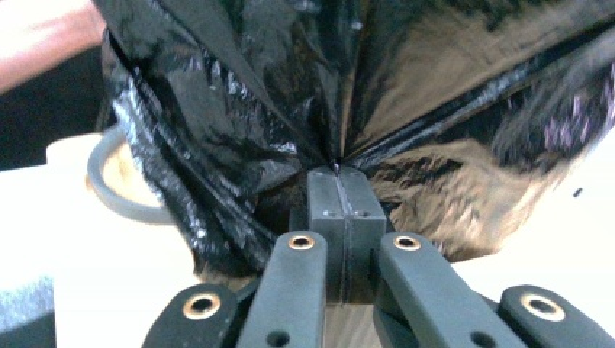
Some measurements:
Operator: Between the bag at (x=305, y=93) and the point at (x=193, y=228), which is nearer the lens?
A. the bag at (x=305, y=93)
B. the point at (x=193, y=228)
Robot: A.
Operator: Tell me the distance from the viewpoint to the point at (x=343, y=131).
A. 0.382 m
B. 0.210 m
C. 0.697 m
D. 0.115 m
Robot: D.
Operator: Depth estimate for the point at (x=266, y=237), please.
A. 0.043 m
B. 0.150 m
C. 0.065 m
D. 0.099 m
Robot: B.
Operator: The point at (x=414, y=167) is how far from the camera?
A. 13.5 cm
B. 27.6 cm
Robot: A.
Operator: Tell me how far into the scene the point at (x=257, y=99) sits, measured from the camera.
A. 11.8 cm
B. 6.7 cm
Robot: A.
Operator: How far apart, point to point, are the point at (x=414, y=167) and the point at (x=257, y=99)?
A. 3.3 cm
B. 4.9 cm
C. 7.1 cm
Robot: C.
